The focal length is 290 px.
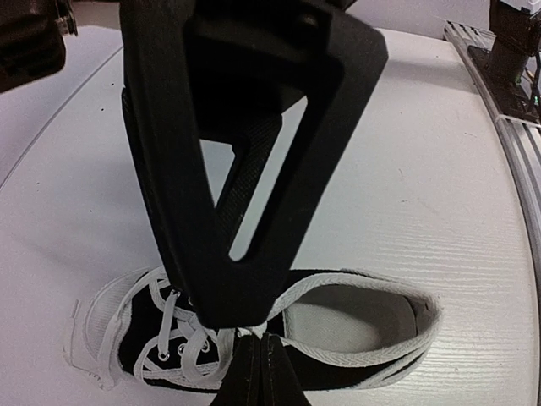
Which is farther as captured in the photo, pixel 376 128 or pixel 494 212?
pixel 376 128

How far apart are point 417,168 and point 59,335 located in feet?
1.271

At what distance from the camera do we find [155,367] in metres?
0.144

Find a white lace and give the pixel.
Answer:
(245,331)

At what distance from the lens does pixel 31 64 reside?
0.069 metres

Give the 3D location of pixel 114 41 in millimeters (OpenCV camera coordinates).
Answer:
(-364, -381, 570)

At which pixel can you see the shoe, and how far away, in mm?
[363, 317], 162 mm

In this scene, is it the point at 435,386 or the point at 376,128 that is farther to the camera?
the point at 376,128

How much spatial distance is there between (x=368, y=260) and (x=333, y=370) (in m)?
0.117

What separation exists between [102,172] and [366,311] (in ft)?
1.035

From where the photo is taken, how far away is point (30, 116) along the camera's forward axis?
401 millimetres

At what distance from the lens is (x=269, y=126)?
0.118m

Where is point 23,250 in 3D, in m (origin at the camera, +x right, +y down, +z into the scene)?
(-0.289, 0.064, 0.259)

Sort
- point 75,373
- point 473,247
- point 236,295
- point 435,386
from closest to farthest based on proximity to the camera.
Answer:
point 236,295 < point 435,386 < point 75,373 < point 473,247

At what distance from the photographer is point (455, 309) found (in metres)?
0.184

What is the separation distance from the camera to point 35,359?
18.6 centimetres

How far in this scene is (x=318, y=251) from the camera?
229mm

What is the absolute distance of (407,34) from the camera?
44.9cm

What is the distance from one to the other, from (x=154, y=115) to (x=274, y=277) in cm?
4.3
